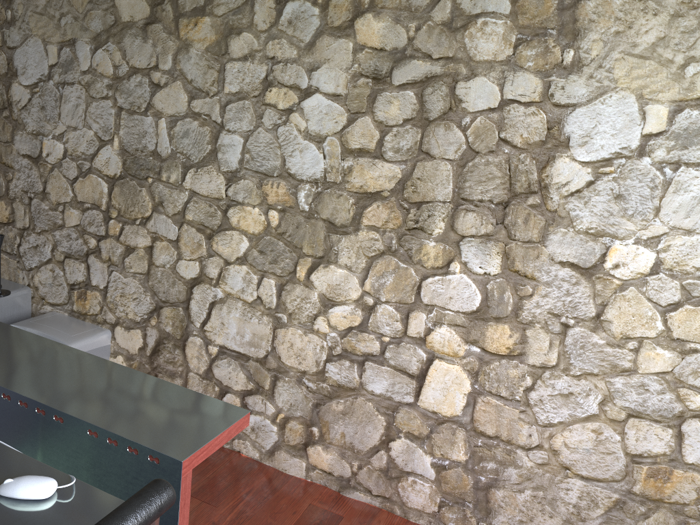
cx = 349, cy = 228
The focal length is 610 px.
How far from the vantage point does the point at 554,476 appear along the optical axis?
208 centimetres

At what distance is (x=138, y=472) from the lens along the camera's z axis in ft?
4.54

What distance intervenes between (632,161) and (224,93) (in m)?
1.51

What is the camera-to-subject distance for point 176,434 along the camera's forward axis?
1423 millimetres

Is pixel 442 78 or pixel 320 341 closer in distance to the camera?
pixel 442 78

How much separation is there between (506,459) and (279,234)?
46.4 inches

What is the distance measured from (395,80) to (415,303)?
80 cm

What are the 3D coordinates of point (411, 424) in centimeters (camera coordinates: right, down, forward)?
(23, 74, 228)

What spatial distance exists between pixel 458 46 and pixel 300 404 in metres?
1.51

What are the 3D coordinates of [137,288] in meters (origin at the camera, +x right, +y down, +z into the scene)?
(-0.96, 0.27, 2.74)

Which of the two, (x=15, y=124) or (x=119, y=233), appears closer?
(x=119, y=233)

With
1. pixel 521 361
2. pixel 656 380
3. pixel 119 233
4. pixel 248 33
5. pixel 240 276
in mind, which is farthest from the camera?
pixel 119 233

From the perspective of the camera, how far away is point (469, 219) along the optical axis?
81.5 inches

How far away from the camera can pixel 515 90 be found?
1.96m

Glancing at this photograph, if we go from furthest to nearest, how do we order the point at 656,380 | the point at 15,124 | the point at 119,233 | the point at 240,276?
the point at 15,124 → the point at 119,233 → the point at 240,276 → the point at 656,380

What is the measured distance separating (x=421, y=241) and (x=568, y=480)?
3.12 feet

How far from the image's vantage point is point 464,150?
2.06m

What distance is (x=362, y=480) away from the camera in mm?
2395

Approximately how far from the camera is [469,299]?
212 cm

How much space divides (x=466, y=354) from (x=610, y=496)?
649 millimetres

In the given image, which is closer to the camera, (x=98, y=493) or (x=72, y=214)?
(x=98, y=493)

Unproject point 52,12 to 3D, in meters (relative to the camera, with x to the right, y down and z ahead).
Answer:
(-1.34, -0.97, 2.72)

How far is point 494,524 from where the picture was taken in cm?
219
